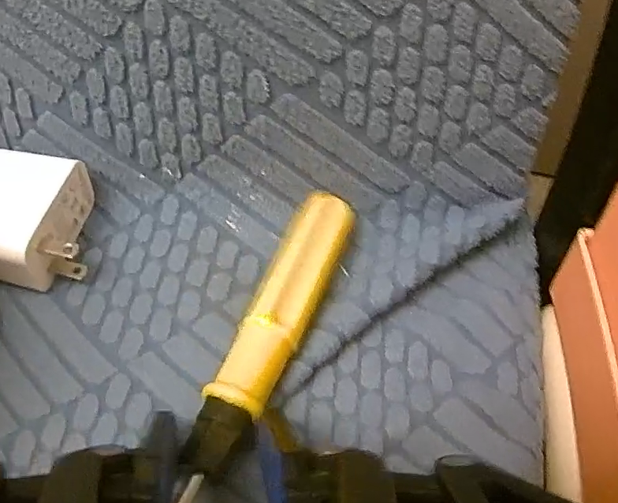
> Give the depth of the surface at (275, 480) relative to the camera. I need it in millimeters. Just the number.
97
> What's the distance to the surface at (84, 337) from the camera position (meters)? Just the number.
0.192
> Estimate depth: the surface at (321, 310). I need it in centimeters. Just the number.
20.1
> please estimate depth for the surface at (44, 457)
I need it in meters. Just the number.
0.162
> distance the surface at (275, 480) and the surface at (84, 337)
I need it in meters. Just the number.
0.121
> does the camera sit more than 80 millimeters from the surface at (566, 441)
yep
